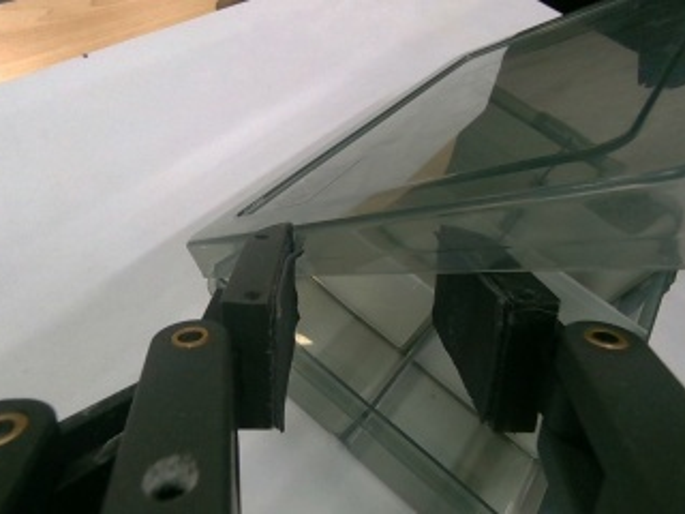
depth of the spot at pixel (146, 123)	9.2 inches
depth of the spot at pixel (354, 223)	3.6 inches
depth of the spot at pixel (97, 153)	8.4 inches
